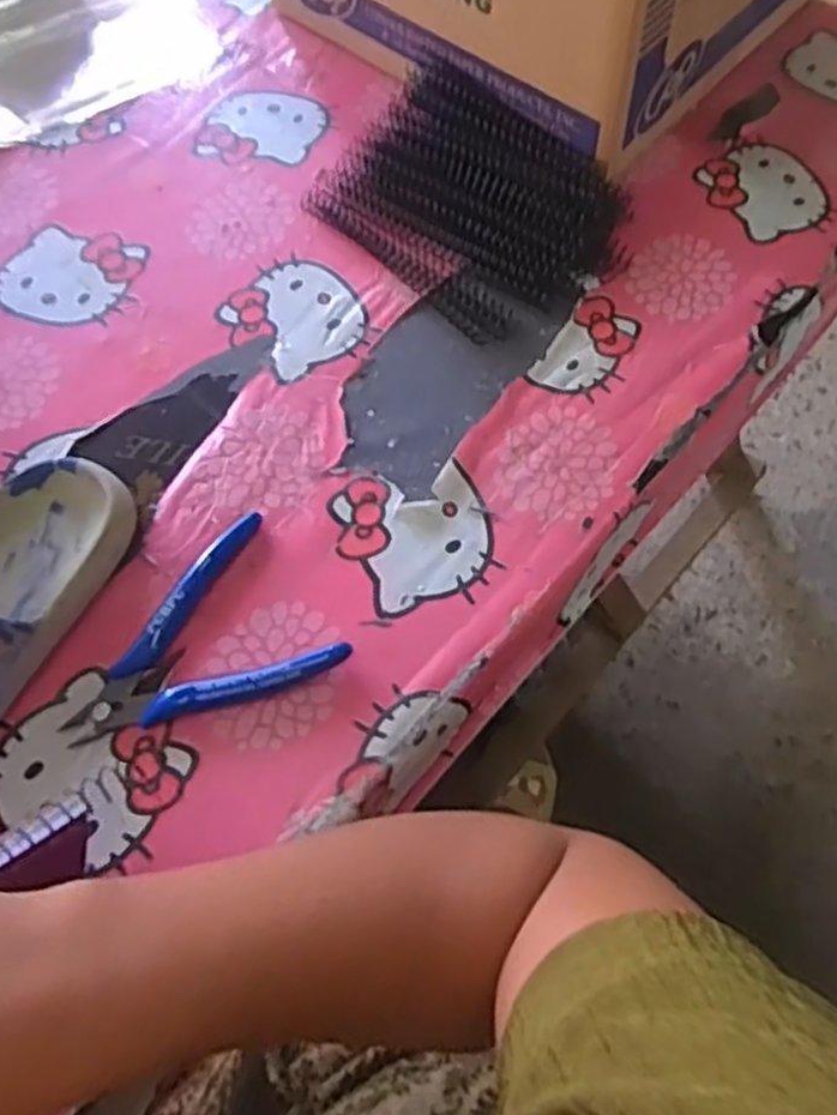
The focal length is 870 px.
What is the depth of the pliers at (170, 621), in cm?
39.6
